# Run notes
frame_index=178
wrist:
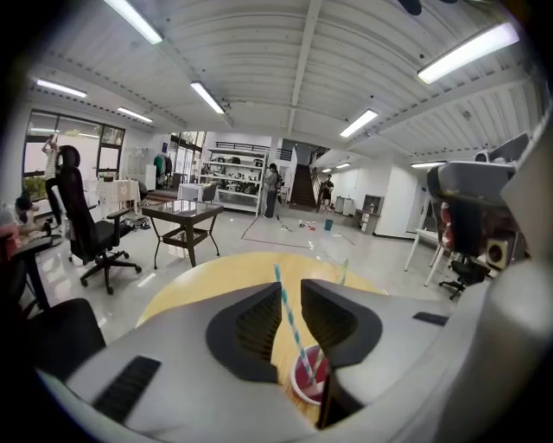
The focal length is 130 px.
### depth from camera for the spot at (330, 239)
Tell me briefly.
The camera is 277 cm from the spot at (330, 239).

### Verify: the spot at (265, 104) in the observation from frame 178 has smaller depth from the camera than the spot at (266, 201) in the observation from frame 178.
Yep.

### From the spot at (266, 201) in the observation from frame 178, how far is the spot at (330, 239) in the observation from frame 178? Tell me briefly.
About 185 cm, straight-line.

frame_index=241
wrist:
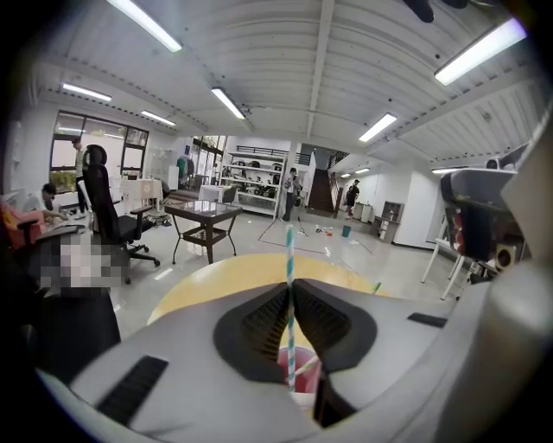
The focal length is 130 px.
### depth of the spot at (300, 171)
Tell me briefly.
About 462 cm from the camera.

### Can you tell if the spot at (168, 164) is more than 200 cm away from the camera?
Yep.

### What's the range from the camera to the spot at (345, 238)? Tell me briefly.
Somewhere near 314 cm.

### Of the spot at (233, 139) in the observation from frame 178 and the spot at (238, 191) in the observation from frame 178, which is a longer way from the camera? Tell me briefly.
The spot at (233, 139) in the observation from frame 178.

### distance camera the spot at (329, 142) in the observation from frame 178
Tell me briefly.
I'd say 350 cm.

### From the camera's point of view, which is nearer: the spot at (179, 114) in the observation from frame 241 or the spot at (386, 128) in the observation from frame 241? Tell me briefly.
The closer one is the spot at (386, 128) in the observation from frame 241.

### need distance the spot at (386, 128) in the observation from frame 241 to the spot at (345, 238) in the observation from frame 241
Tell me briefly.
I'd say 272 cm.

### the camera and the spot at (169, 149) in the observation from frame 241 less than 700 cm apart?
Yep.

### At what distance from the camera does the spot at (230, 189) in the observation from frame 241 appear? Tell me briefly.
It's 283 cm away.

